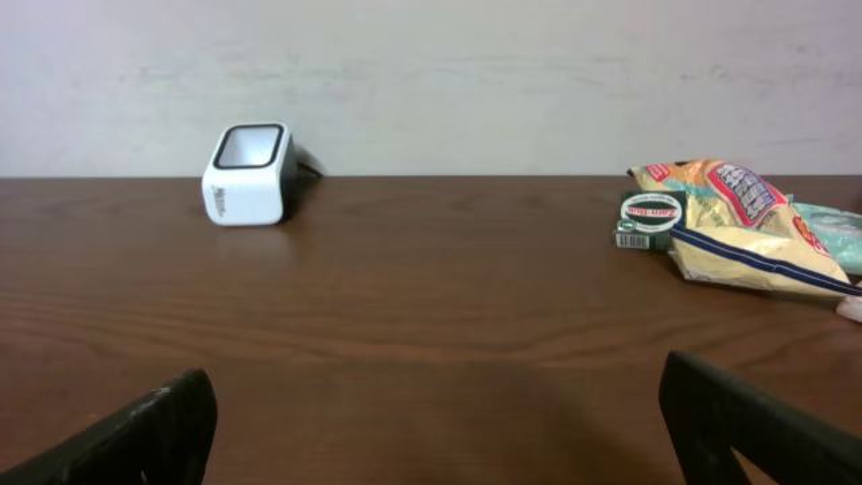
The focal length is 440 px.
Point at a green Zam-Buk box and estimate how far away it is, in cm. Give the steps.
Location: (651, 209)
Edge pixels: (649, 191), (649, 248)
Size in pixels = 248 − 191 = 57 px
Physical size ≈ 6.0 cm
Distance = focal length × physical size / size in pixels = 440 × 6.0 / 57 = 46.3 cm
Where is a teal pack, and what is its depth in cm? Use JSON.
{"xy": [837, 224], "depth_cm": 39.7}
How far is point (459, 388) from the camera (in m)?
0.302
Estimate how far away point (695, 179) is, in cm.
44.6
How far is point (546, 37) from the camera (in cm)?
51.8
